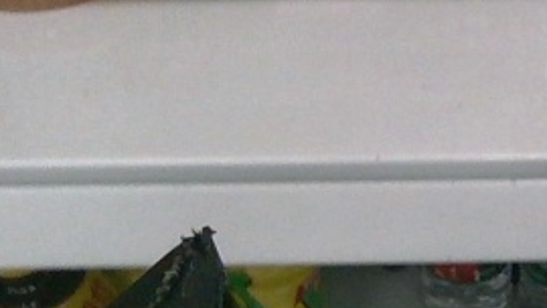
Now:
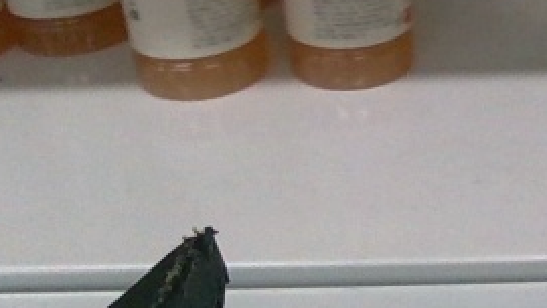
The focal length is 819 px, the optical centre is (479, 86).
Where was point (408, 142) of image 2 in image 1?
[50, 59]
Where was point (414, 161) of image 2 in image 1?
[42, 75]
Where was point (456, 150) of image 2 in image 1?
[95, 66]
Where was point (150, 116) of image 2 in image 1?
out of view
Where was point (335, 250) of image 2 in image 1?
out of view
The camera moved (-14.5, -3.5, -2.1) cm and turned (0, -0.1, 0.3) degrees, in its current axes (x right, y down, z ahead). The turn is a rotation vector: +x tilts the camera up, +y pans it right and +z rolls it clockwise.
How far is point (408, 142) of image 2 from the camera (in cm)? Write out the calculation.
In image 1: (50, 59)
Lens distortion: small
Without the rotation = (50, 59) rotated by (0, 0.1, -0.3) degrees = (52, 61)
Shift in x = 52 - 408 = -356 px
Pixels from centre = 52 - 479 = -427 px
Depth = (focal length × move right - pixels from centre × move ahead) / shift = (819 × (-14.5) - (-427) × (-2.1)) / (-356) = (-11875.5 - 896.7) / (-356) = -12772.2 / (-356) = 35.9 cm
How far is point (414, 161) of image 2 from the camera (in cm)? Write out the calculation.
In image 1: (42, 75)
Lens distortion: small
Without the rotation = (42, 75) rotated by (0, 0.1, -0.3) degrees = (44, 77)
Shift in x = 44 - 414 = -370 px
Pixels from centre = 44 - 479 = -435 px
Depth = (focal length × move right - pixels from centre × move ahead) / shift = (819 × (-14.5) - (-435) × (-2.1)) / (-370) = (-11875.5 - 913.5) / (-370) = -12789 / (-370) = 34.6 cm
